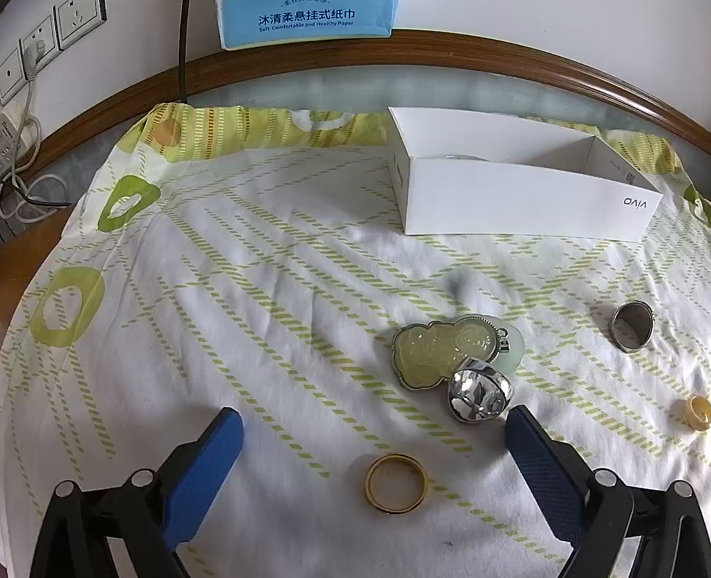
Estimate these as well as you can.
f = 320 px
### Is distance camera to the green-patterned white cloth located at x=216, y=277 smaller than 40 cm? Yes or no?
Yes.

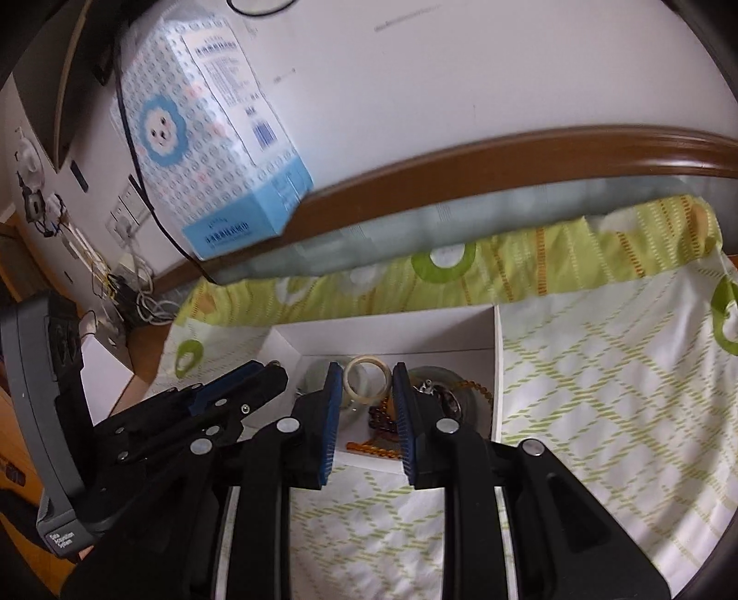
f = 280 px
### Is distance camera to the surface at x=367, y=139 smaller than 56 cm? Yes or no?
Yes.

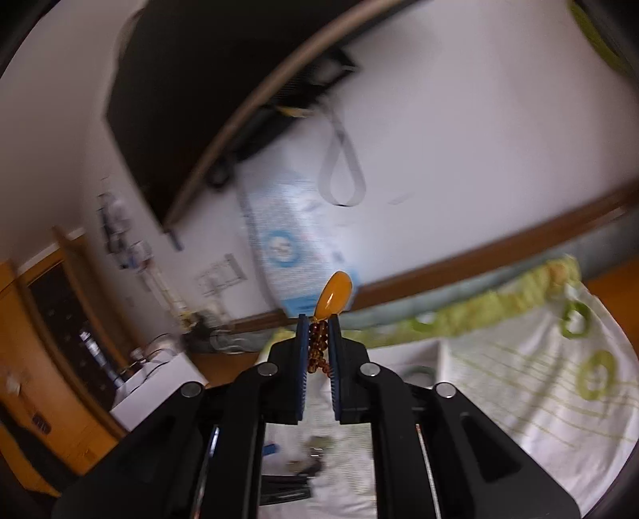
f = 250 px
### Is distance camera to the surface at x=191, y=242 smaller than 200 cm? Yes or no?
Yes.

